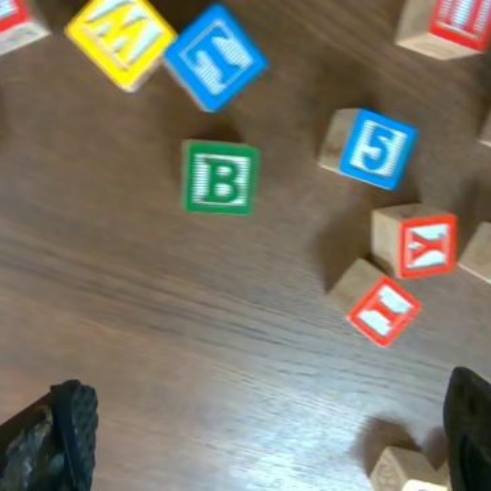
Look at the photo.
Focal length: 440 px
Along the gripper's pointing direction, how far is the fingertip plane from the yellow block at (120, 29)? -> 12 cm.
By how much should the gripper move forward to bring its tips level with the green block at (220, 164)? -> 12 cm.
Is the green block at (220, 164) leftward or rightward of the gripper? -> Left.
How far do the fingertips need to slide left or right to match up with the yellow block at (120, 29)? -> Left by 5 cm.
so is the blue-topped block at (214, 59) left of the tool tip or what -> Yep.
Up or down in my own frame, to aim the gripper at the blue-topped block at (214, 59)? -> Up.
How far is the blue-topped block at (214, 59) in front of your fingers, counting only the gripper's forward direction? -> 12 cm.
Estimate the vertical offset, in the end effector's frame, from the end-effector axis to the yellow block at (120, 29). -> Up by 7 cm.
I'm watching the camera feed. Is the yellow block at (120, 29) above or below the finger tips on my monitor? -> Above.
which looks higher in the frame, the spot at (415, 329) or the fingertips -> The spot at (415, 329).
